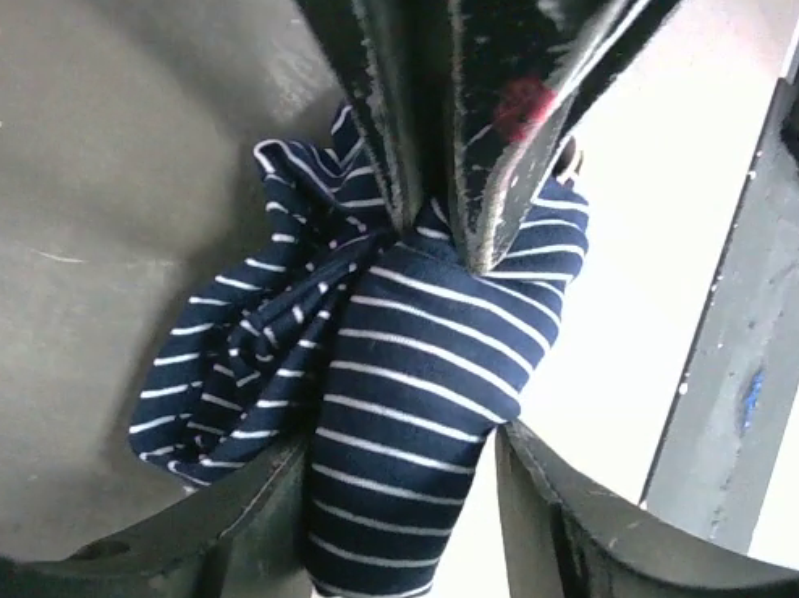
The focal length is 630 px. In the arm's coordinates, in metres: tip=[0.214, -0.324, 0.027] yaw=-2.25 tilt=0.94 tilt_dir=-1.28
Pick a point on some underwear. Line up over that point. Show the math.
Underwear: pixel (405, 372)
Spot straight below the gripper: (408, 437)
Offset right in the image: about -0.016 m
Offset up in the image: about 0.019 m
Image right, in the arm's axes = (cos(yaw), sin(yaw)) = (cos(-2.25), sin(-2.25)) = (-0.628, -0.778)
Image up, in the arm's axes = (-sin(yaw), cos(yaw)) = (0.778, -0.628)
Move = offset right * image right + offset up * image up = -0.016 * (-0.628, -0.778) + 0.019 * (0.778, -0.628) = (0.025, 0.001) m
Goal = tip + move = (0.214, -0.324) + (0.025, 0.001) = (0.239, -0.323) m
Length of the move = sqrt(0.025^2 + 0.001^2) = 0.025 m
Lined up already (within 0.02 m)? 0.025 >= 0.02, so no
